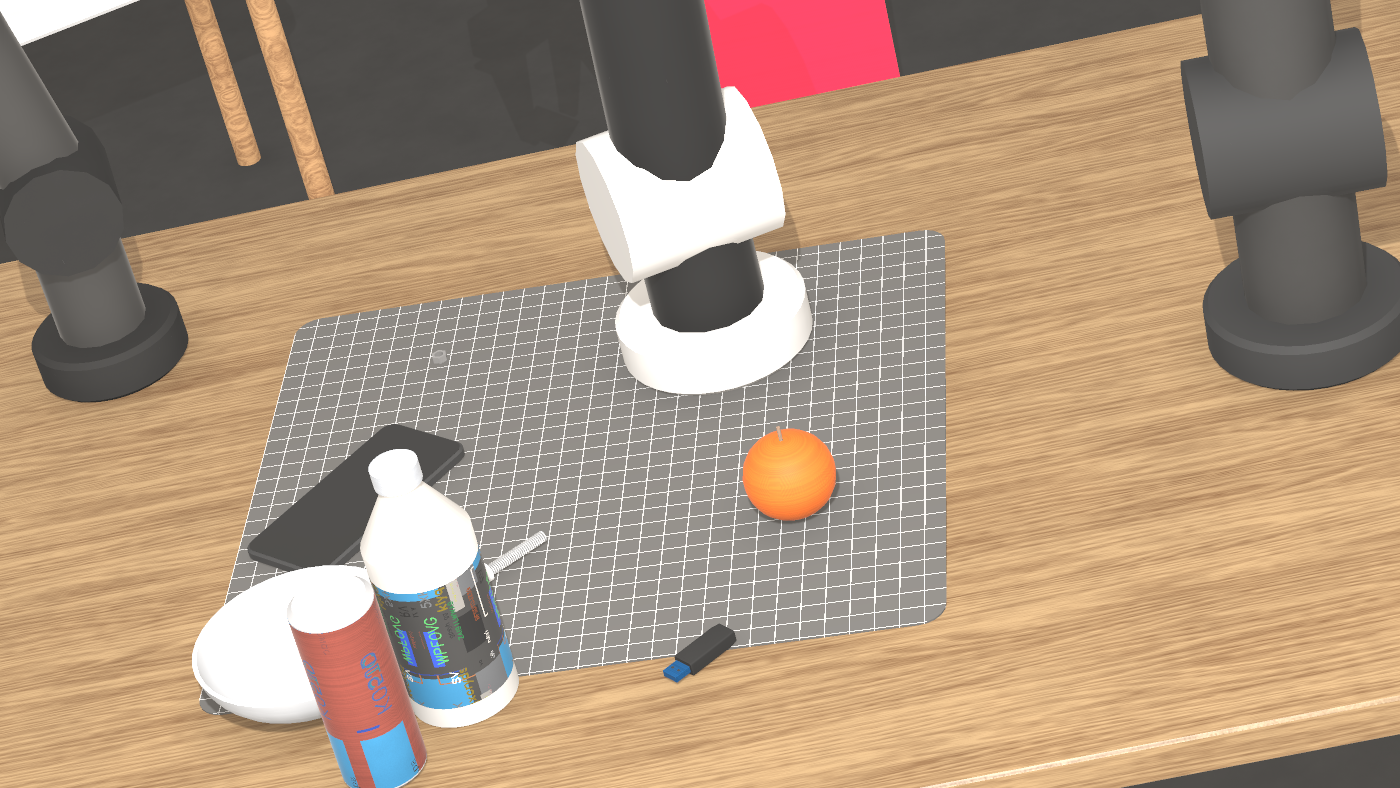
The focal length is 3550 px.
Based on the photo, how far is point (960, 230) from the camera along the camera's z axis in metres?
2.52

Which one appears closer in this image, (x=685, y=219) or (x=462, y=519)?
(x=462, y=519)

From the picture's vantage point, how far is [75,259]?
2.51 m

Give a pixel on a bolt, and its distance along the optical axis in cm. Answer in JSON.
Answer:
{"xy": [514, 554], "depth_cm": 229.4}

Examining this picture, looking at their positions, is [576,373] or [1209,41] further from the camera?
[576,373]

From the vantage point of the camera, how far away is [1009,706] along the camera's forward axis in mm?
2084

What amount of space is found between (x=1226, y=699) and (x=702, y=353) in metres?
0.50

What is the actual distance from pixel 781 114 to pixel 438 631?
0.71m

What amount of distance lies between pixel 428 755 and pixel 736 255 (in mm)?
434

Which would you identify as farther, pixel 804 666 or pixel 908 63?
pixel 908 63

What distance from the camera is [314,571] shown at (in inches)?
89.47

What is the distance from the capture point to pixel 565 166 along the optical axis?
2707 mm

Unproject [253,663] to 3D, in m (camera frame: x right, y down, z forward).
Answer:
(-0.284, 0.171, 2.256)

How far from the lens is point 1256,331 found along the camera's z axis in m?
2.28

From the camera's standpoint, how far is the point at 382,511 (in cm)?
210.8

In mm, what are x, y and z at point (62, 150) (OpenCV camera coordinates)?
(-447, -171, 2488)

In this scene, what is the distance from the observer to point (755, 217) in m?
2.37

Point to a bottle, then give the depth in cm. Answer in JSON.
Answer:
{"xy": [435, 598], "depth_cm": 211.8}

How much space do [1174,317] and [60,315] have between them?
80.0cm
